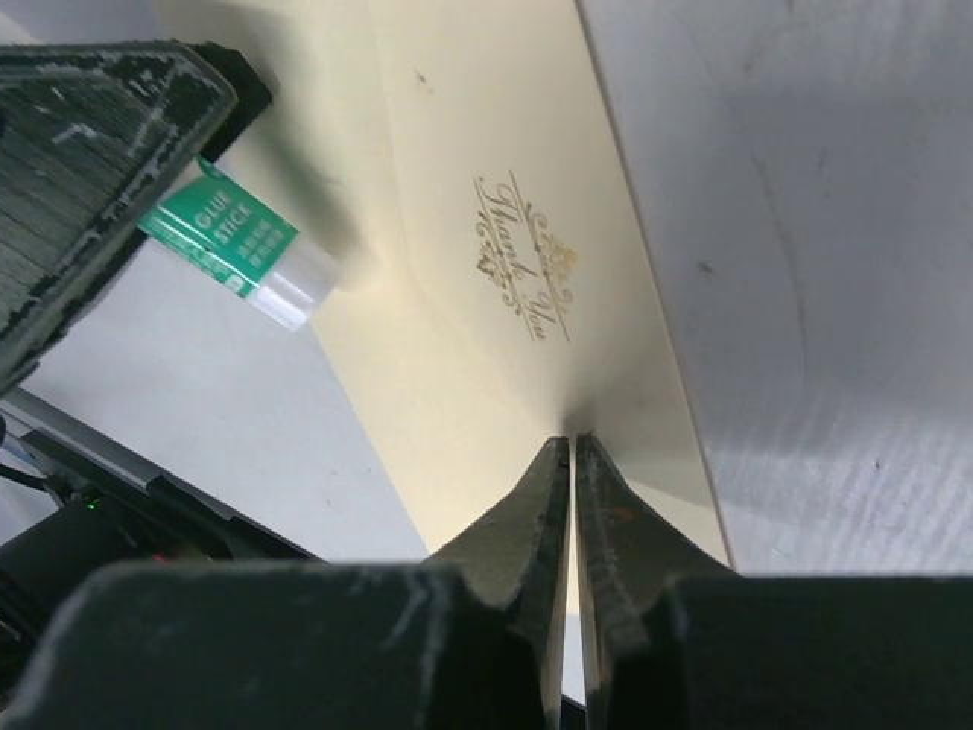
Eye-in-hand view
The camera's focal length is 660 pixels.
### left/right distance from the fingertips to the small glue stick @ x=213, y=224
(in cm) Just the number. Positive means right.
-7.4

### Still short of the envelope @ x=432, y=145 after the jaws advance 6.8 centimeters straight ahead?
nope

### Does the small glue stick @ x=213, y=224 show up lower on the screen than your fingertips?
nope

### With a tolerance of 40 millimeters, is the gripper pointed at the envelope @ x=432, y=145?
nope

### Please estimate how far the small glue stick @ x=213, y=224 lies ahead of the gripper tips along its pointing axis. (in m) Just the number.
0.027

